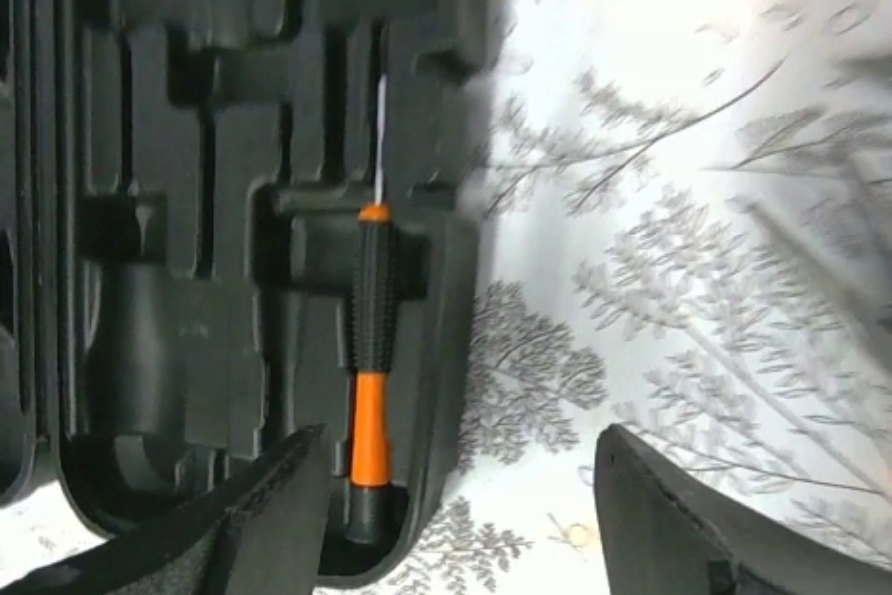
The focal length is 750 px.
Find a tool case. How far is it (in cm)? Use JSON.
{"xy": [111, 98], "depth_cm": 24.1}
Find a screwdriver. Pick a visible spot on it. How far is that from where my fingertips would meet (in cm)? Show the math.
Where the fingertips would meet: at (460, 443), depth ~ 14.9 cm
Screwdriver: at (374, 313), depth ~ 20.6 cm
Forward = object depth - fingertip depth = 20.6 - 14.9 = 5.7 cm
Right of the fingertips ~ -2.4 cm
Down from the fingertips ~ -2.9 cm
Straight-line distance = sqrt(forward**2 + right**2 + down**2) = sqrt(5.7**2 + (-2.4)**2 + (-2.9)**2) = 6.8 cm
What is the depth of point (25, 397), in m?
0.255
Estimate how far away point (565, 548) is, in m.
0.218
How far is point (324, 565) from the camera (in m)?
0.210
